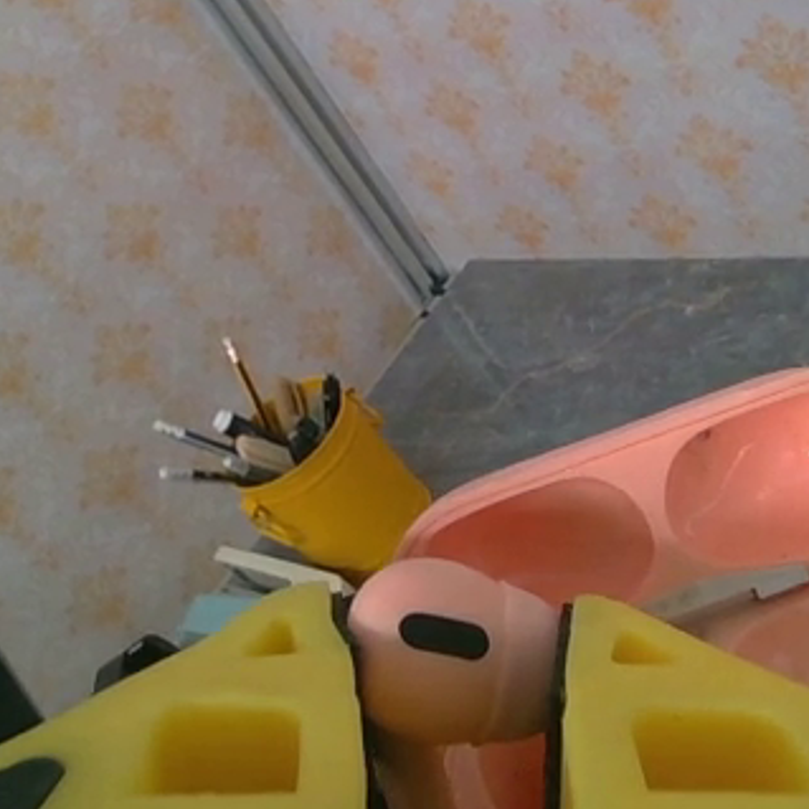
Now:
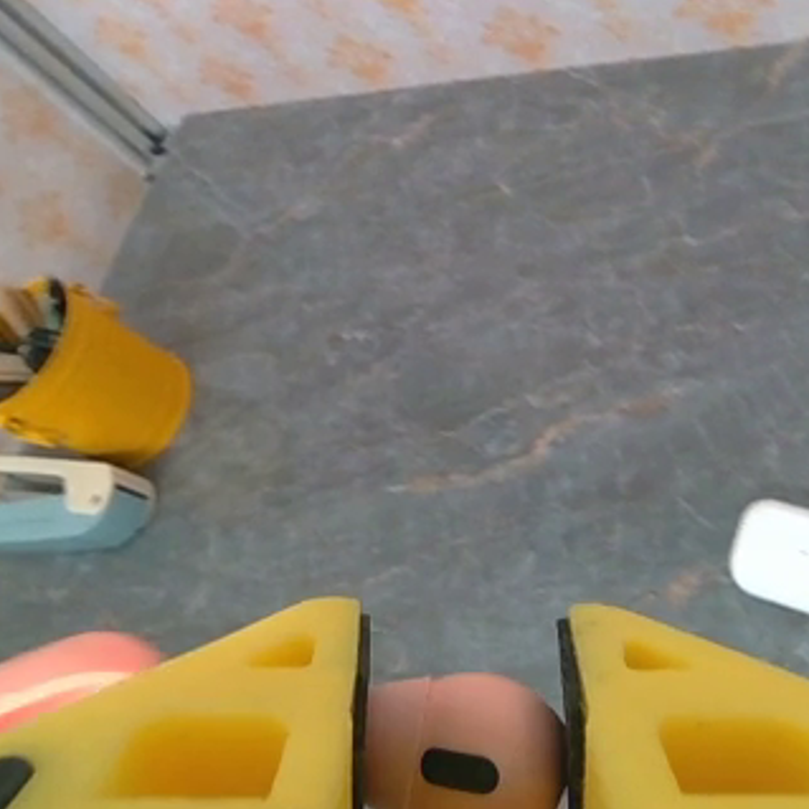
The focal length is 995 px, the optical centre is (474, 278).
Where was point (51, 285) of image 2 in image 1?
[328, 382]
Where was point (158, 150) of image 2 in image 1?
[437, 290]
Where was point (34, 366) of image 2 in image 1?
[296, 456]
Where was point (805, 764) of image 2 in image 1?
on the gripper
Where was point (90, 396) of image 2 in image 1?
[337, 502]
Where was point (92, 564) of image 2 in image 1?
hidden
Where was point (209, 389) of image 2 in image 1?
hidden
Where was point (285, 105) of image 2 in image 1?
[573, 261]
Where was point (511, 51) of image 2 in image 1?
out of view
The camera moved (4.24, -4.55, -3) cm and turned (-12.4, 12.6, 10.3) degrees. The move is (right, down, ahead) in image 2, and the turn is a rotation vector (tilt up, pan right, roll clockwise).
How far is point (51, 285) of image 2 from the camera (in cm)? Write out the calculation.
Match in image 1: (328, 382)
Lens distortion: small
With the camera's turn undone = (328, 382) rotated by (12.4, -12.6, -10.3) degrees = (97, 212)
Disparity in y = 212 - 285 = -73 px
Pixels from centre = 212 - 278 = -66 px
Depth = (focal length * move down - pixels from centre * move ahead) / disparity = (995 * (-4.55) - (-66) * (-3)) / (-73) = (-4527.25 - 198) / (-73) = -4725.25 / (-73) = 64.7 cm
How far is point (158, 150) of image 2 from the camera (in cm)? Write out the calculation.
Match in image 1: (437, 290)
Lens distortion: small
With the camera's turn undone = (437, 290) rotated by (12.4, -12.6, -10.3) degrees = (192, 96)
Disparity in y = 96 - 150 = -54 px
Pixels from centre = 96 - 278 = -182 px
Depth = (focal length * move down - pixels from centre * move ahead) / disparity = (995 * (-4.55) - (-182) * (-3)) / (-54) = (-4527.25 - 546) / (-54) = -5073.25 / (-54) = 93.9 cm
